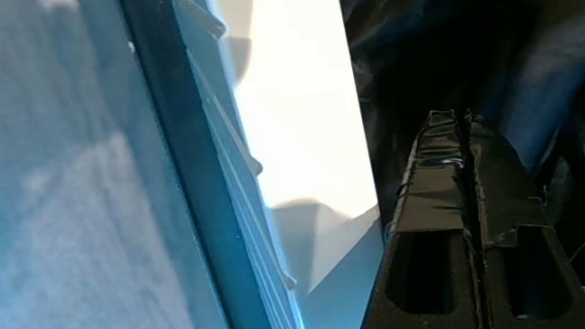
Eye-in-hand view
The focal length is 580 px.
From this vantage point, how far off is the point at <115, 48>?
Answer:
0.472 meters
What's the depth of the point at <108, 37> in this frame?
Answer:
0.469 meters
Report the depth value at the point at <124, 10>.
Answer:
0.464 meters
